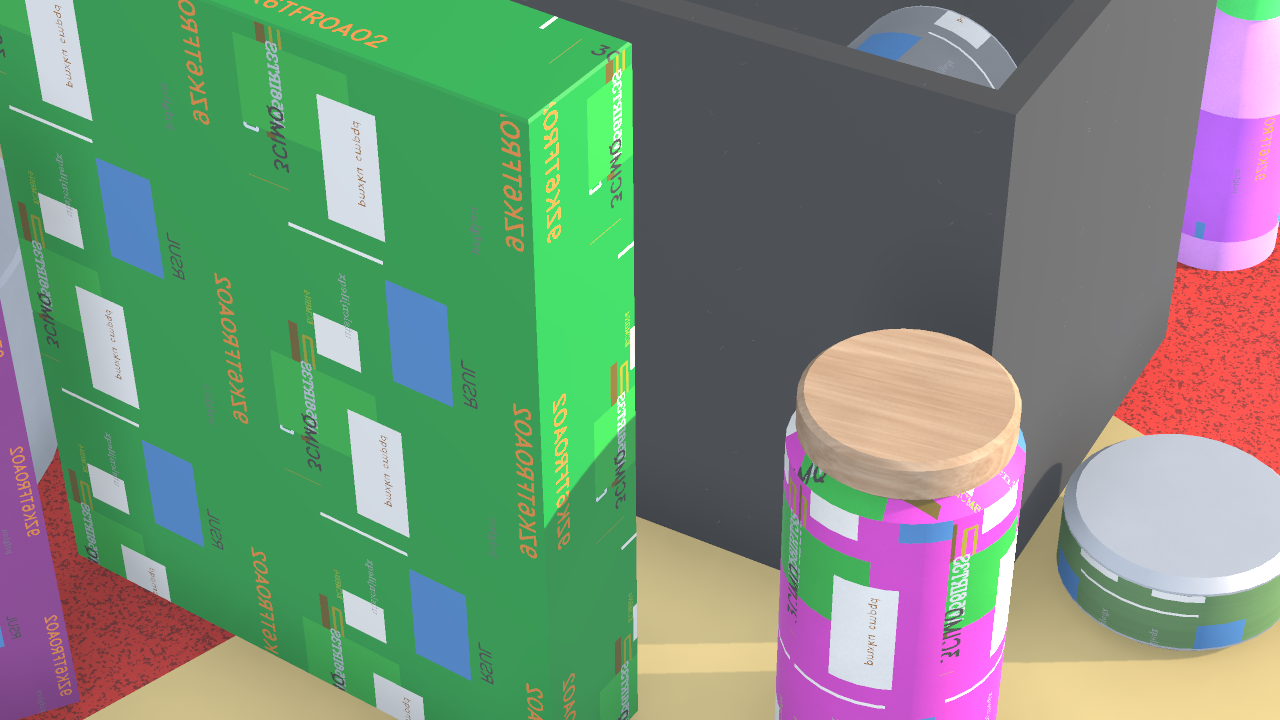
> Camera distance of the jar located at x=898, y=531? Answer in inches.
Looking through the camera, the jar located at x=898, y=531 is about 30.1 inches away.
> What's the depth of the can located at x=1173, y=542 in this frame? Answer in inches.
In camera coordinates, the can located at x=1173, y=542 has a depth of 35.5 inches.
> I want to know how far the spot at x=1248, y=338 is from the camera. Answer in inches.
The camera is separated from the spot at x=1248, y=338 by 41.3 inches.
